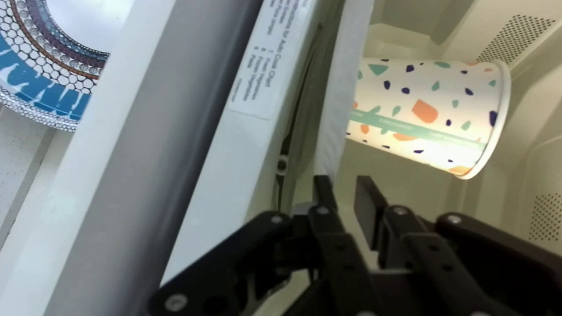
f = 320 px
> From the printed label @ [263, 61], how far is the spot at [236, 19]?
Estimated: 4 cm.
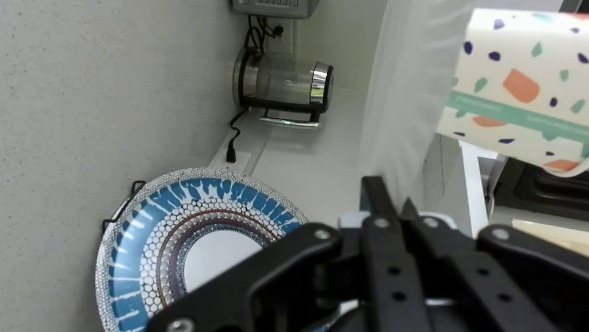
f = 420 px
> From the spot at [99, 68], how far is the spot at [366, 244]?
Estimated: 56 cm.
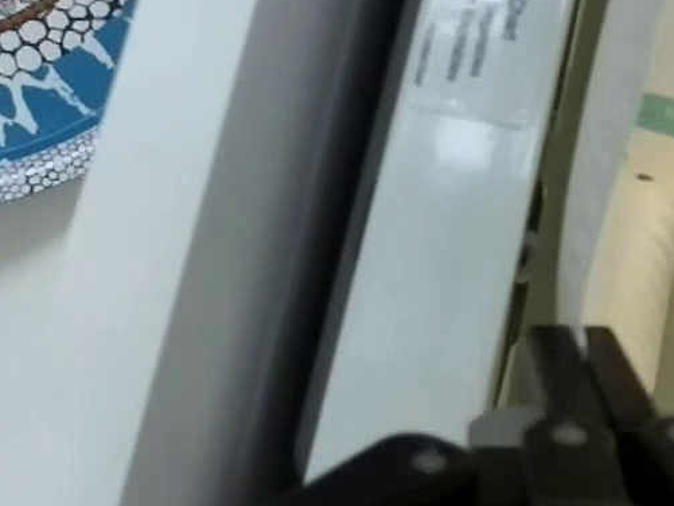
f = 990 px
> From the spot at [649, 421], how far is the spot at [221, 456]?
Estimated: 8 cm.
